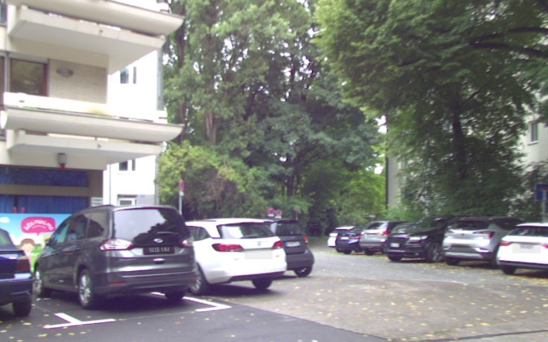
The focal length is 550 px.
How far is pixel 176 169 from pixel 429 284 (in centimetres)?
2350

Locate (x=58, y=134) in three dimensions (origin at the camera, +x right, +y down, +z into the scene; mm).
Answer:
(-5036, -833, 12426)

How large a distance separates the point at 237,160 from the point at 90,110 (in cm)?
2427

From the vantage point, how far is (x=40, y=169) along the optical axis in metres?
13.5

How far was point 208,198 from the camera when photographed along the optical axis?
118ft

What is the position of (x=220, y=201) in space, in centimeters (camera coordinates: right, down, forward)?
(-361, 199, 3657)

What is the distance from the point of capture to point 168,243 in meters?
8.73

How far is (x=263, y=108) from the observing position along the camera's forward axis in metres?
43.7

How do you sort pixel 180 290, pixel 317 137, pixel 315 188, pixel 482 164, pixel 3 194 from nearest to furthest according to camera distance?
pixel 180 290 → pixel 3 194 → pixel 482 164 → pixel 317 137 → pixel 315 188

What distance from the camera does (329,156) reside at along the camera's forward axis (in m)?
48.6

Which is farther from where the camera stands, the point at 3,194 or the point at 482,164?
the point at 482,164

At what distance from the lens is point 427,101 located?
23659mm

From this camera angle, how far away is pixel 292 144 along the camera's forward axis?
39.8 m

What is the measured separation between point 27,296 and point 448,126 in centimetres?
2241

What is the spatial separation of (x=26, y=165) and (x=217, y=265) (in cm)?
633

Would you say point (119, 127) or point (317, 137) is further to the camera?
point (317, 137)

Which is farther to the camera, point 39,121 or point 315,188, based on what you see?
point 315,188

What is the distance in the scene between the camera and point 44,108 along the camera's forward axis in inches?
487

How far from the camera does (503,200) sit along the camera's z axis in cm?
2195

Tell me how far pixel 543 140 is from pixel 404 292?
23.7 metres

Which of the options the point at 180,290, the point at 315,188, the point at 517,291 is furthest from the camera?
the point at 315,188

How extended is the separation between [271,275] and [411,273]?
656 centimetres

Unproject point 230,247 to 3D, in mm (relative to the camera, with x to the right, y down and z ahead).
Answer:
(-821, 1377, 10010)
